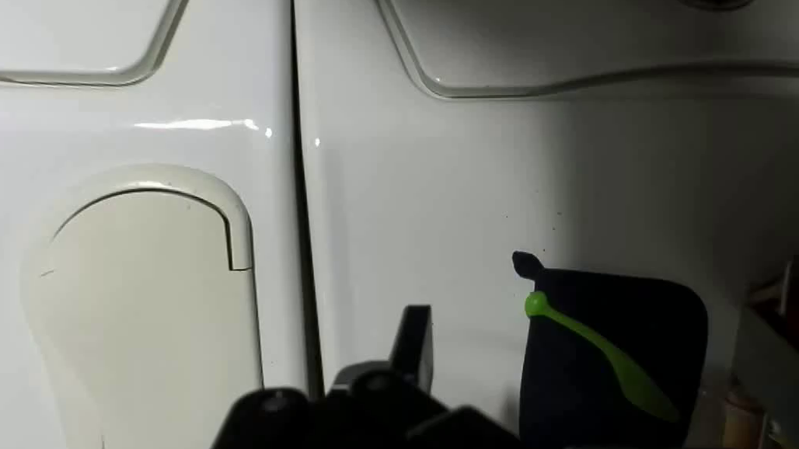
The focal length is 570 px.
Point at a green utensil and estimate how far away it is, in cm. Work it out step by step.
Location: (608, 351)
Edges: (529, 294), (678, 420)
Size in the image = √((678 - 529)² + (420 - 294)²) = 195 px
True size ≈ 15.6 cm
Depth = focal length × true size / size in the image = 570 × 15.6 / 195 = 45.6 cm
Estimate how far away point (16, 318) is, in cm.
35.9
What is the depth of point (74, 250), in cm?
35.7
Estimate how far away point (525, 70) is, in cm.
39.9
